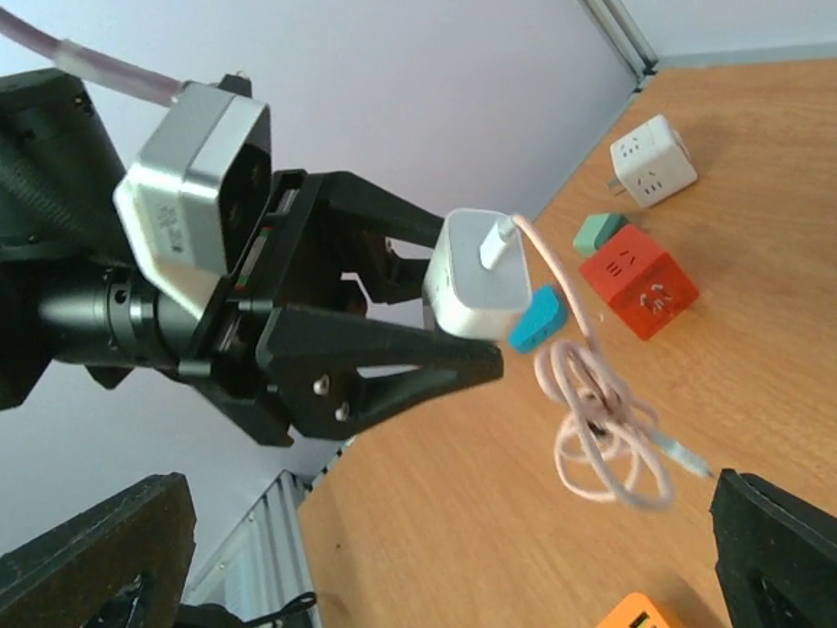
From the lens, the orange power strip at x=640, y=625 is about 31 centimeters away.
As the crow flies, the white plug at x=651, y=163 to the cyan block at x=601, y=227 is 7 centimeters.
The range from the camera to the red cube socket at x=635, y=277 is 43 centimeters.
distance from the orange power strip at x=640, y=625 to the red cube socket at x=635, y=277 is roughly 23 centimeters
